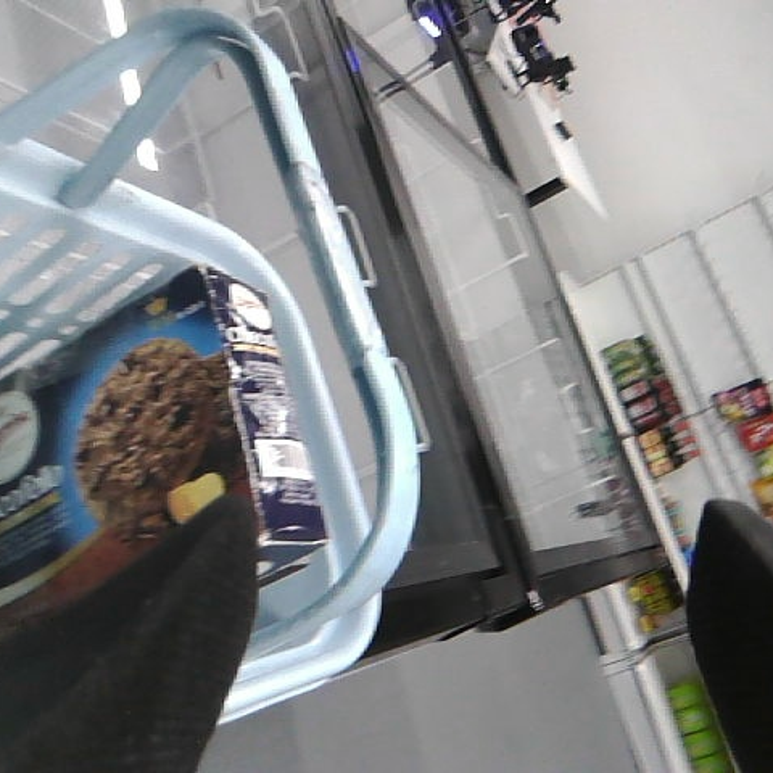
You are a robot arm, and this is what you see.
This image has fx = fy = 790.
Operator: In image space from the wrist cam, does the gripper go up or down toward the basket handle @ (198, 36)?
Robot: Up
Operator: Relative to the hand, does the basket handle @ (198, 36) fall on the left or right?
Robot: Left
Operator: If we only count the gripper's forward direction, how far is the basket handle @ (198, 36) from the fingertips?
Robot: Roughly 14.6 cm
